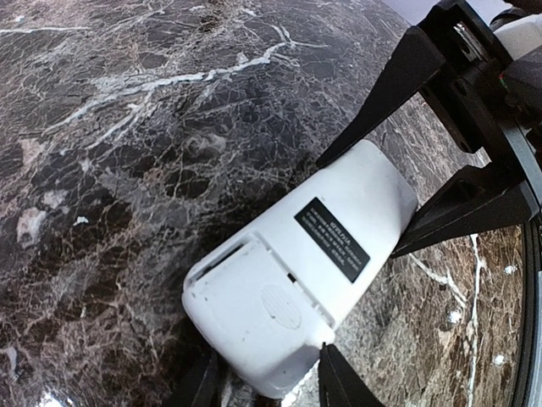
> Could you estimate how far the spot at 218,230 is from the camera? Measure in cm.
12.0 centimetres.
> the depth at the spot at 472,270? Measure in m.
0.180 metres.
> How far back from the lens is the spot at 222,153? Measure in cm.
13.7 centimetres.
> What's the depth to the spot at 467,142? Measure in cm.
13.2 centimetres.
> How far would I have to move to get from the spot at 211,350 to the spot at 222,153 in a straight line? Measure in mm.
89 millimetres.
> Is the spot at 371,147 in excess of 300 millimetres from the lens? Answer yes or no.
No.
